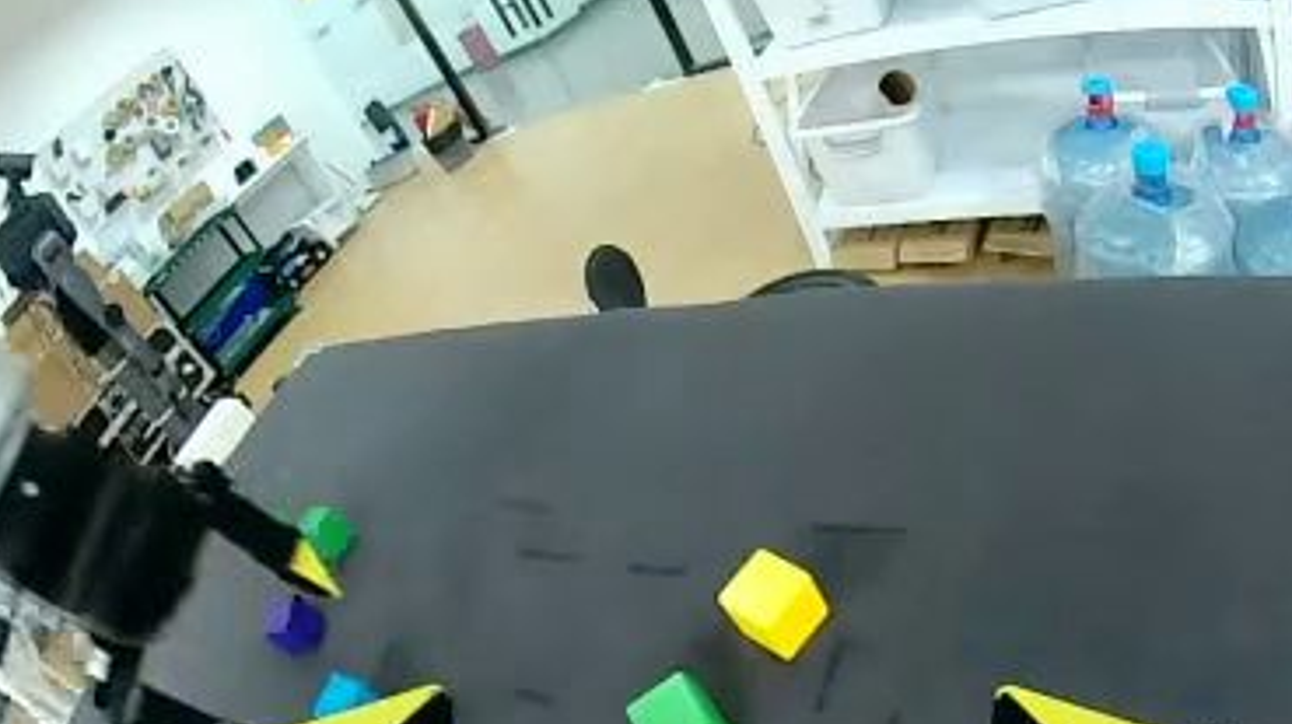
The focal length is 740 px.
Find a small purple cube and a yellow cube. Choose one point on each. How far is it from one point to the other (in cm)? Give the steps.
Small purple cube: at (292, 620), depth ~ 42.1 cm
Yellow cube: at (775, 603), depth ~ 29.8 cm
Offset in the image plane ~ 32.2 cm
Depth offset = 42.1 - 29.8 = 12.3 cm
Total distance = sqrt(offset in the image plane**2 + depth offset**2) = sqrt(32.2**2 + 12.3**2) = 34.5 cm
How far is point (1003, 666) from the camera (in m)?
0.272
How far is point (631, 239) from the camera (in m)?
2.407
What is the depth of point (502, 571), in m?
0.417
